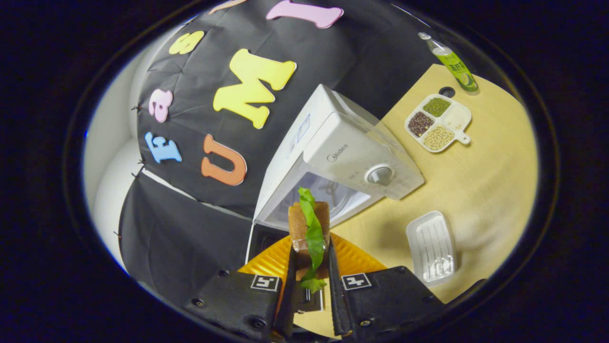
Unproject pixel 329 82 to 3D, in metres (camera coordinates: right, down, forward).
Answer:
(0.091, -0.402, 0.478)

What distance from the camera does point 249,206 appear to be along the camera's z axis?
0.943 m

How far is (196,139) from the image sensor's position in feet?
2.101

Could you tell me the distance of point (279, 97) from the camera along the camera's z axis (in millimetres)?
541

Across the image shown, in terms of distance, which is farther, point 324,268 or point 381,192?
point 381,192

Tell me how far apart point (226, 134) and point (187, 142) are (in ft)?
0.907

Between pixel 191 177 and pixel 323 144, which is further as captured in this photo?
pixel 191 177

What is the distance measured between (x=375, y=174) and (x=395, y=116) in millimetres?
331

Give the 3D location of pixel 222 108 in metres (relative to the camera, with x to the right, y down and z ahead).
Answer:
(-0.385, -0.346, 0.560)

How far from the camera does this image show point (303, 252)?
0.108 meters

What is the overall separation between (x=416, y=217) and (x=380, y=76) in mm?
568

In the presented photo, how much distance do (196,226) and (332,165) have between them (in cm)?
97.6

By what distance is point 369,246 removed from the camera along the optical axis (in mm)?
306

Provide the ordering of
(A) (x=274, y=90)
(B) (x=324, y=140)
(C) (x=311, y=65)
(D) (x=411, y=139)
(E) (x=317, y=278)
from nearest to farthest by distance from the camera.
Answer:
(E) (x=317, y=278) → (B) (x=324, y=140) → (D) (x=411, y=139) → (C) (x=311, y=65) → (A) (x=274, y=90)

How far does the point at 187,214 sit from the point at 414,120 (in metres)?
1.200

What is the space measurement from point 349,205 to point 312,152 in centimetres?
25.0

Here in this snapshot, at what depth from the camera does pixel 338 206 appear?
1.371 ft

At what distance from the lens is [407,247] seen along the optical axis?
22.2 centimetres

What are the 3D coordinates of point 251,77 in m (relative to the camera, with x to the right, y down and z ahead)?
(-0.223, -0.452, 0.473)

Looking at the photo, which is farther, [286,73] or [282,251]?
[286,73]

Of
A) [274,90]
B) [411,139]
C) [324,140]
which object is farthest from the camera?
[274,90]

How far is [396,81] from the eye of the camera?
1.377 ft

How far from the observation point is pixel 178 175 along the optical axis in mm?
751
